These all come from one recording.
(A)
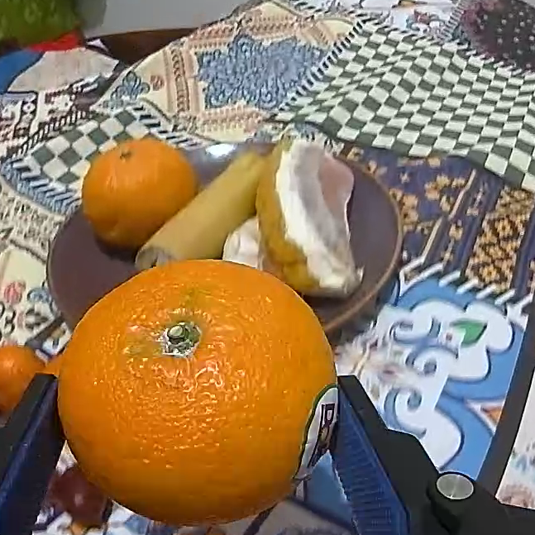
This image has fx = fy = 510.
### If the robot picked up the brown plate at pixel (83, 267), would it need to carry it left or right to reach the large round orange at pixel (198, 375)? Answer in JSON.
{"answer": "right"}

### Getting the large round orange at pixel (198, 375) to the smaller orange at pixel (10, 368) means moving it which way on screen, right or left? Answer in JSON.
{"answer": "left"}

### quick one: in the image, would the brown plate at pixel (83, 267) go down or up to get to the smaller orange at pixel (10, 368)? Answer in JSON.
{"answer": "down"}

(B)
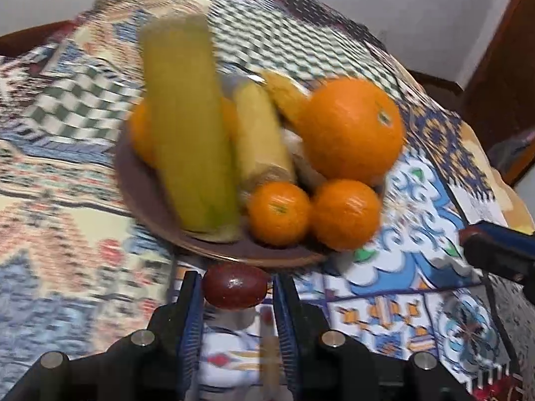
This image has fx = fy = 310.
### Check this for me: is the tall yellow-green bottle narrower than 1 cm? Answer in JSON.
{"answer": false}

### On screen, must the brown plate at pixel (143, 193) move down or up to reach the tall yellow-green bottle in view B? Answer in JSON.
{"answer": "up"}

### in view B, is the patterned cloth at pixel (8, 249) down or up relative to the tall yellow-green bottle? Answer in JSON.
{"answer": "down"}

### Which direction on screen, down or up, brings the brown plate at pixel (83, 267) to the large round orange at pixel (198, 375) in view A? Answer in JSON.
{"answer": "down"}

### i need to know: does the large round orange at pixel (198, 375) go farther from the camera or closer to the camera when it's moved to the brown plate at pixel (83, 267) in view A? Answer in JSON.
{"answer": "farther"}

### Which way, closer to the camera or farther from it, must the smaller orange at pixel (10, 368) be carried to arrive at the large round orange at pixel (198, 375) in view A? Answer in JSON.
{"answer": "closer"}

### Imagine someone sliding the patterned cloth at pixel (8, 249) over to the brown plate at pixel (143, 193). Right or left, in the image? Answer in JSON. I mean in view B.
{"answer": "right"}

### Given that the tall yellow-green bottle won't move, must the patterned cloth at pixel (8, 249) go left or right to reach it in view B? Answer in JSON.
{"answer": "right"}

